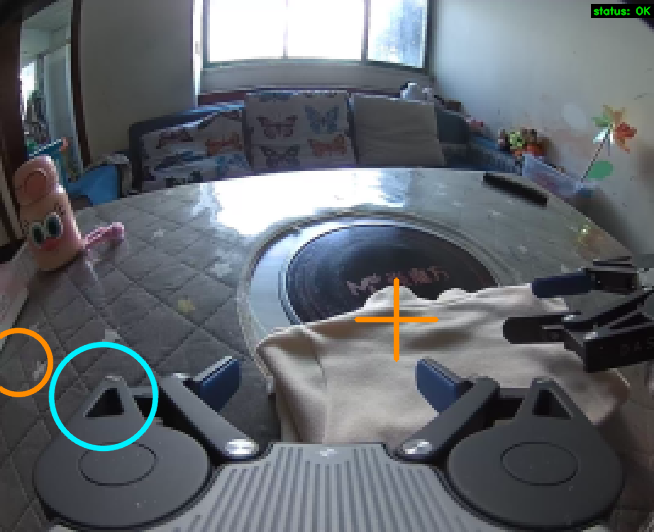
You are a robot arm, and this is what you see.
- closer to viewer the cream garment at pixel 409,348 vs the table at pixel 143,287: The cream garment
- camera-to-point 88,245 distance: 301 millimeters
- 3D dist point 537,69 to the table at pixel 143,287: 2340 millimeters
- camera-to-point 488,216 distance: 432 millimeters
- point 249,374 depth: 200 millimeters
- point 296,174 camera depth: 526 millimeters
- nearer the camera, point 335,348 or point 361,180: Point 335,348
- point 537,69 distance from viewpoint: 1255 millimeters
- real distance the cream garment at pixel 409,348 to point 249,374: 112 millimeters
